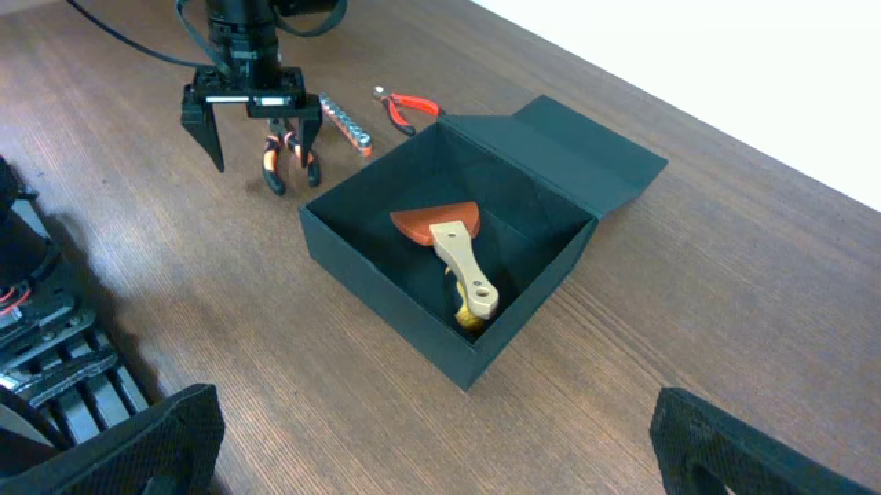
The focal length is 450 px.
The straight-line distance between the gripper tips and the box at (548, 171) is 39.4 cm.
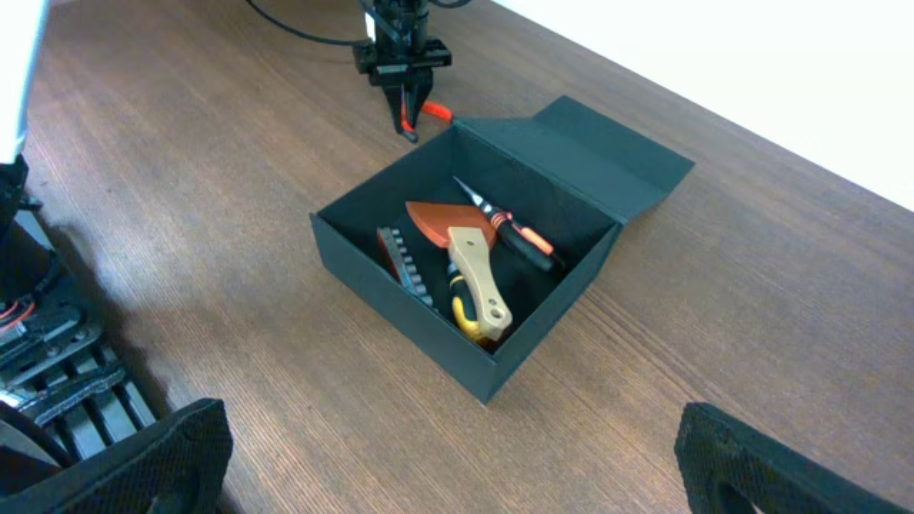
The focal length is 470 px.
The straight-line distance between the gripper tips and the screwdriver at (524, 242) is 35.9 cm.
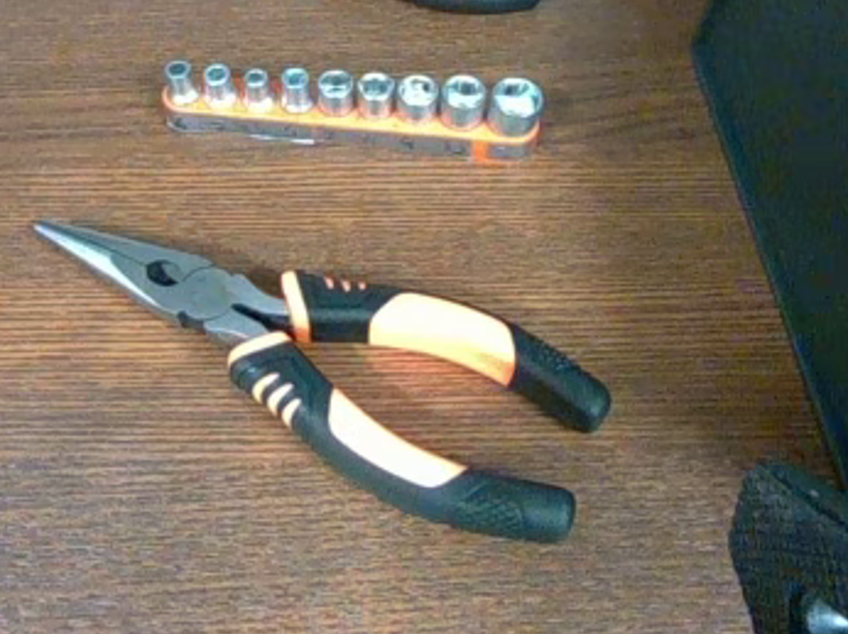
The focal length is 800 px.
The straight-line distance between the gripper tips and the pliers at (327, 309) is 11.6 cm.
